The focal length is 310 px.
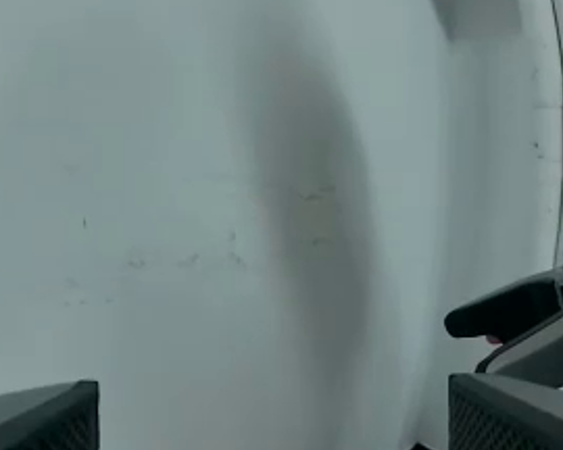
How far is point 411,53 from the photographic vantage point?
2.374ft

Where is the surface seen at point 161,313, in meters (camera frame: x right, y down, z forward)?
(-0.149, 0.111, 0.369)

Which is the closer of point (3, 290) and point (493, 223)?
point (3, 290)

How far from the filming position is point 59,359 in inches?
11.37

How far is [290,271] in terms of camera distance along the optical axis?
0.511m

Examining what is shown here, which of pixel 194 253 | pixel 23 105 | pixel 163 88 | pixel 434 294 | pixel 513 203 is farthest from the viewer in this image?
pixel 434 294

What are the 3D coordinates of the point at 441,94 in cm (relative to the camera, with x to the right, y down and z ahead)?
(47.6, -39.0, 85.1)

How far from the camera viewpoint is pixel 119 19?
11.79 inches

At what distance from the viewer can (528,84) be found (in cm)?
73.7

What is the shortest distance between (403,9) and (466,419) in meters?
0.898

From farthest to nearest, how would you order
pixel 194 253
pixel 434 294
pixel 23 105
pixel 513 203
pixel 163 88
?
pixel 434 294
pixel 513 203
pixel 194 253
pixel 163 88
pixel 23 105

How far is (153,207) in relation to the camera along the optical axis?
0.353 m

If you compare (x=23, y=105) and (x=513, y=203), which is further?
(x=513, y=203)

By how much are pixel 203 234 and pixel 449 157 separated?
84.2 cm

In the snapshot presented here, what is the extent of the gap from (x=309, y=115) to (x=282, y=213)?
171mm

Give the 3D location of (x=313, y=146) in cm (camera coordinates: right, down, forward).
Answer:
(5.4, -13.2, 52.0)

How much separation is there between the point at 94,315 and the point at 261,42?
0.430 m

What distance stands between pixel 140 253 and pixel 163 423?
9.72 inches

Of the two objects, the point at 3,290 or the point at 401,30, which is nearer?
the point at 3,290

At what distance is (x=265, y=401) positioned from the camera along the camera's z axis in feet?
1.646

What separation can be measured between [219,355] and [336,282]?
0.874 ft

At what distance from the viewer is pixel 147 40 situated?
12.75 inches

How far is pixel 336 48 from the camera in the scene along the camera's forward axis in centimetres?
53.7
